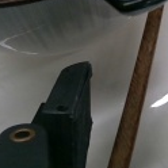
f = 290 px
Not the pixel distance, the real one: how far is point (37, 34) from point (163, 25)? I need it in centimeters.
That's roughly 8.0 centimetres.
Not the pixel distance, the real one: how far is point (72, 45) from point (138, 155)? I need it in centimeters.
That's roughly 5.7 centimetres.
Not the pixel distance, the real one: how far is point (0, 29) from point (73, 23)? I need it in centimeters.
That's roughly 2.4 centimetres.
